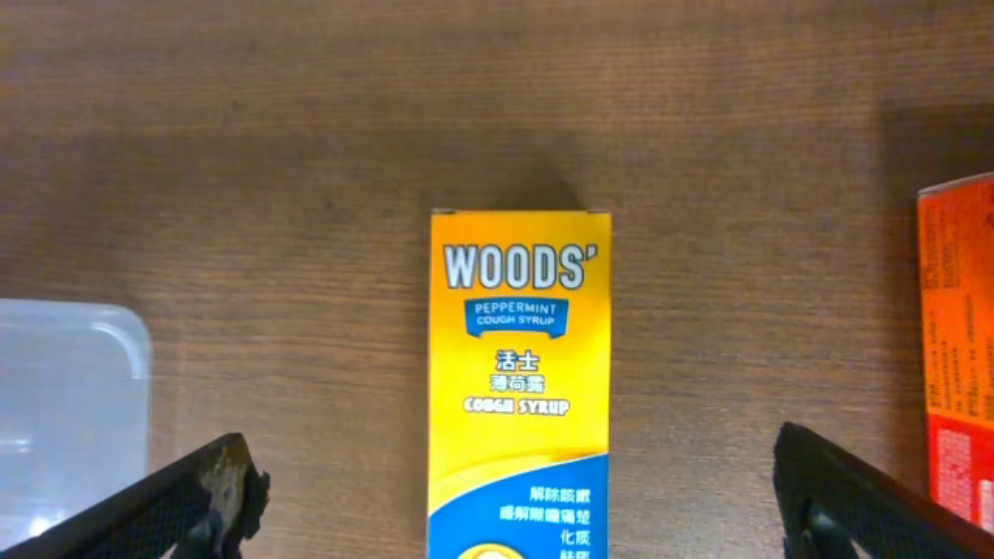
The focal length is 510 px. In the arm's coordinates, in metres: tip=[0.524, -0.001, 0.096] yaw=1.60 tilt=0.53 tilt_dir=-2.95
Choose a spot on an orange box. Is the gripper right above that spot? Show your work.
Orange box: pixel (954, 202)
Spot straight below the gripper: (510, 412)
Gap right in the image ≈ 0.144 m
Gap up in the image ≈ 0.067 m
Image right, in the arm's axes = (cos(yaw), sin(yaw)) = (cos(1.60), sin(1.60)) = (-0.029, 1.000)
Image up, in the arm's axes = (-sin(yaw), cos(yaw)) = (-1.000, -0.029)
Move = gap right × image right + gap up × image up = 0.144 × (-0.029, 1.000) + 0.067 × (-1.000, -0.029) = (-0.071, 0.142) m
Target = tip + move = (0.524, -0.001) + (-0.071, 0.142) = (0.453, 0.141) m
Distance to move = √((-0.071)² + 0.142²) = 0.159 m
Lined up (within 0.02 m)? 0.159 ≥ 0.02, so no
